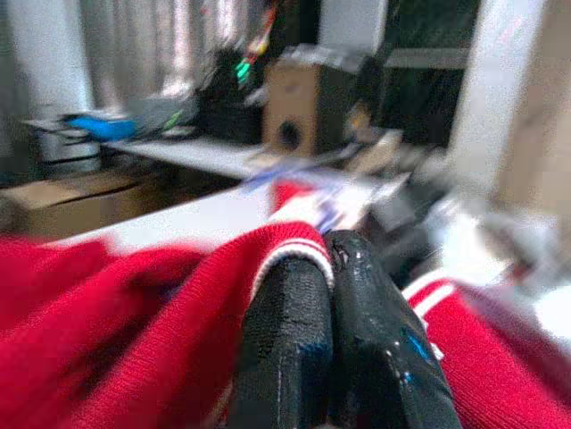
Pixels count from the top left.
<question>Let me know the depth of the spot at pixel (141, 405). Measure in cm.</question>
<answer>Approx. 7.6 cm.</answer>
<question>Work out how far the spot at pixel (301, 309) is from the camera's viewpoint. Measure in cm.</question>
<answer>Approx. 6.2 cm.</answer>
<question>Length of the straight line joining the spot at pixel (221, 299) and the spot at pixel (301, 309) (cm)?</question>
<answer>Approx. 2.9 cm.</answer>
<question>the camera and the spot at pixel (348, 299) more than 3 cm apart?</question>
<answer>Yes.</answer>
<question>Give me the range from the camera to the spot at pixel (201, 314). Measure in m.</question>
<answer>Approx. 0.083 m.</answer>
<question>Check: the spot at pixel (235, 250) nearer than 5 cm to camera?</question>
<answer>No.</answer>
